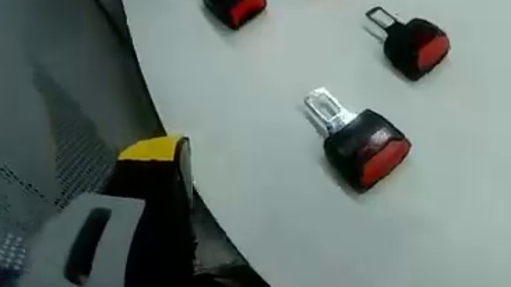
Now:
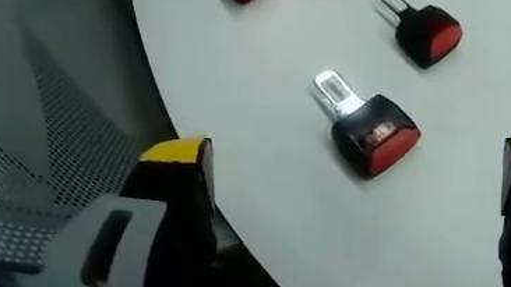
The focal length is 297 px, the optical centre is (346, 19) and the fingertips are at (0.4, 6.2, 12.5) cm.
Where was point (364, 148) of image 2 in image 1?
[355, 162]
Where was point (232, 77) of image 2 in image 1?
[227, 101]
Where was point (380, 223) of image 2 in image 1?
[379, 234]
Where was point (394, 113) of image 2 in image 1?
[383, 126]
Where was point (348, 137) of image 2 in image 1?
[339, 152]
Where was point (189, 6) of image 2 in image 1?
[184, 34]
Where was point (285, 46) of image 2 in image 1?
[276, 68]
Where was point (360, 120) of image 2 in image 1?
[351, 135]
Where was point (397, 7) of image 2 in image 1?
[384, 23]
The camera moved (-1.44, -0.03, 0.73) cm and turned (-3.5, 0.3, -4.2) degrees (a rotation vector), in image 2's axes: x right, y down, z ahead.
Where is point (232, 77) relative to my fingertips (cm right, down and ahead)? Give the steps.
Same point in image 1: (227, 101)
Lens distortion: too large to triangulate
Estimated depth ≈ 24.8 cm
Right of the camera ≈ -10.1 cm
Down from the camera ≈ 5.2 cm
From the fingertips = (right, down, depth) − fingertips = (-10.1, 5.2, 24.8) − (0.4, 6.2, 12.5) = (-10.5, -1.0, 12.3) cm
If I closed now, would that point be between the fingertips? no
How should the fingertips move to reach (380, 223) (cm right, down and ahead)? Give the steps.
Same point in image 1: (379, 234)
Lens distortion: too large to triangulate
Estimated depth ≈ 17.3 cm
Right of the camera ≈ 2.4 cm
Down from the camera ≈ 14.5 cm
From the fingertips = (right, down, depth) − fingertips = (2.4, 14.5, 17.3) − (0.4, 6.2, 12.5) = (2.0, 8.3, 4.8) cm
If I closed now, would that point be between the fingertips? no
